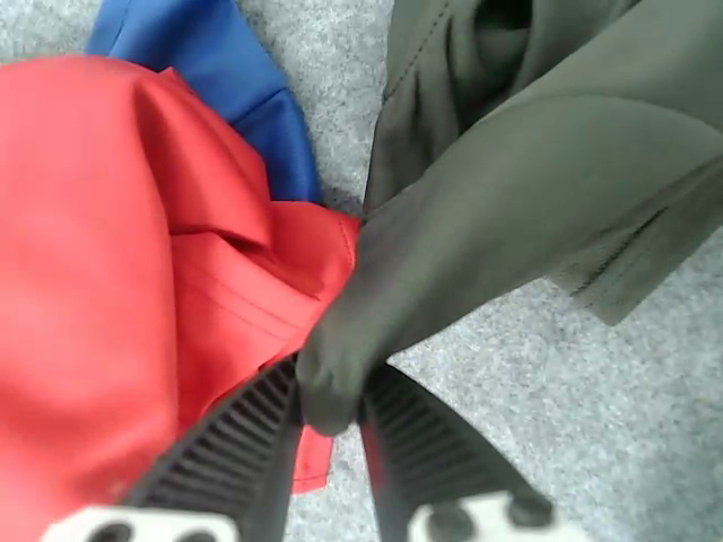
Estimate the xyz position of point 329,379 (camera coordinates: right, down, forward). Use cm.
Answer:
(-0.7, 2.5, 11.7)

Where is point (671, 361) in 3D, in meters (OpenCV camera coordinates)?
(0.118, 0.034, 0.193)

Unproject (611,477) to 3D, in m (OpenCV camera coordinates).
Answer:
(0.101, 0.082, 0.205)

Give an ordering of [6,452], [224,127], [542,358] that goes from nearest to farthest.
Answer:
[6,452], [224,127], [542,358]

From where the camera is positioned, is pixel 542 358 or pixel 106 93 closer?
pixel 106 93

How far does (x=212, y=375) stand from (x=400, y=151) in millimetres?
100

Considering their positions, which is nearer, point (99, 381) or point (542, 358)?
point (99, 381)

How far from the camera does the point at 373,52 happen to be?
193 millimetres

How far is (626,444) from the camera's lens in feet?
0.664

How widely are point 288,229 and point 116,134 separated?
76mm

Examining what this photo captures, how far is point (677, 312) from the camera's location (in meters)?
0.190

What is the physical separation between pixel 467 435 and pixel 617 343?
129 mm

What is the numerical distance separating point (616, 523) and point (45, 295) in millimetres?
220

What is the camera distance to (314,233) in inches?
7.28

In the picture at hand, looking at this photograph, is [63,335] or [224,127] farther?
[224,127]

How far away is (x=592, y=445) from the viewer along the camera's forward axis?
0.205 meters

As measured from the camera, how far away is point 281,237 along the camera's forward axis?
17.7 centimetres

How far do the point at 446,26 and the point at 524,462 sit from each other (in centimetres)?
16.9

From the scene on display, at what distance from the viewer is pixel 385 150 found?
181 mm

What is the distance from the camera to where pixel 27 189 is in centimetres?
11.0

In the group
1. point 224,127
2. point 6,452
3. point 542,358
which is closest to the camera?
point 6,452

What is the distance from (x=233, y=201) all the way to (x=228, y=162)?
0.037ft

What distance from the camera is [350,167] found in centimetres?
20.3
